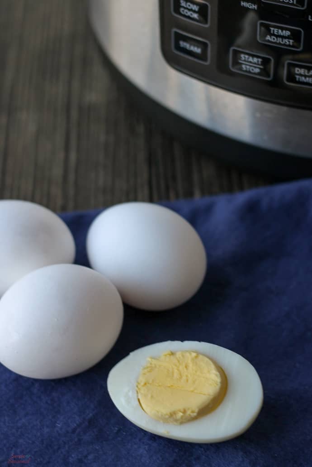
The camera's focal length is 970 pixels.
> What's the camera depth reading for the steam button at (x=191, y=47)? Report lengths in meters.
roughly 0.428 metres
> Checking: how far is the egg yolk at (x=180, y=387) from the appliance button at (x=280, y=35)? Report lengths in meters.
roughly 0.150 metres
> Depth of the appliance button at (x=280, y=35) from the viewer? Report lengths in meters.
roughly 0.399 metres
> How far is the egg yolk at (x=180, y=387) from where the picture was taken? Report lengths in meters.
roughly 0.358 metres
